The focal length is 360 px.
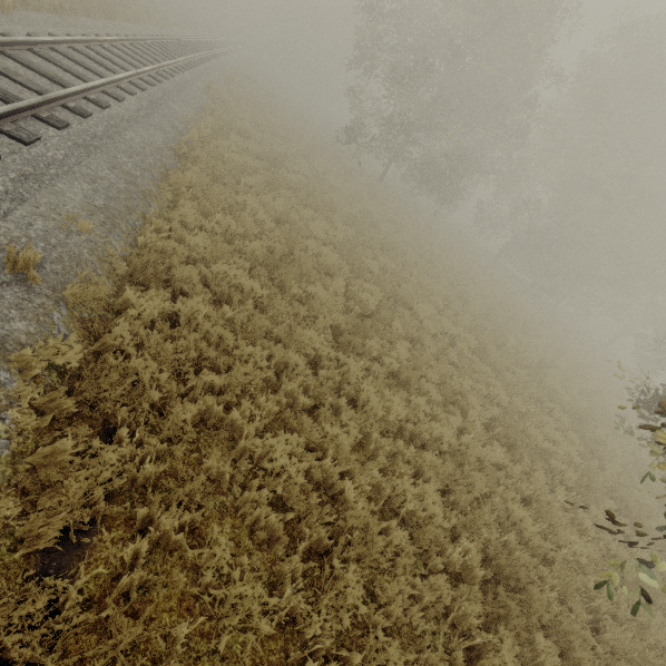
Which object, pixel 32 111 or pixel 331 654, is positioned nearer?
pixel 331 654

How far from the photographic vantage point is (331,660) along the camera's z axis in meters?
3.39

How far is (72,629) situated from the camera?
2.54 meters

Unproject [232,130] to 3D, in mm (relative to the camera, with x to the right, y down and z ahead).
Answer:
(-4500, -9035, 16132)

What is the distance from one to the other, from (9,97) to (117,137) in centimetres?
196

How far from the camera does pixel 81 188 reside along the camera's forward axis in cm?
599

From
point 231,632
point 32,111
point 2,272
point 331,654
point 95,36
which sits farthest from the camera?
point 95,36

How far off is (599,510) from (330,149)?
92.0ft

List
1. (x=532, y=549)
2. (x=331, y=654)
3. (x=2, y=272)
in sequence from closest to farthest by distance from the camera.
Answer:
1. (x=331, y=654)
2. (x=2, y=272)
3. (x=532, y=549)

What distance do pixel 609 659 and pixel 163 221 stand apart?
1027 centimetres

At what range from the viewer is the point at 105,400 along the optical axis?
3.99 metres

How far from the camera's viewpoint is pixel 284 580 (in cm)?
370

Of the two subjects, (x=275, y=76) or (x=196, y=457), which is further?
(x=275, y=76)

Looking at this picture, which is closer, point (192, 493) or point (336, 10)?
point (192, 493)

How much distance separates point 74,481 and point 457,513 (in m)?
5.53

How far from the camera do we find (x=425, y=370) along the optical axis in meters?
8.43

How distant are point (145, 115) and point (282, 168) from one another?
6.17 meters

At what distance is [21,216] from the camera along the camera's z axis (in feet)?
15.6

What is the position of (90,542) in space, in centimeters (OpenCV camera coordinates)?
(-212, 185, 312)

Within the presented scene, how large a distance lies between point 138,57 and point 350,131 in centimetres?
1269
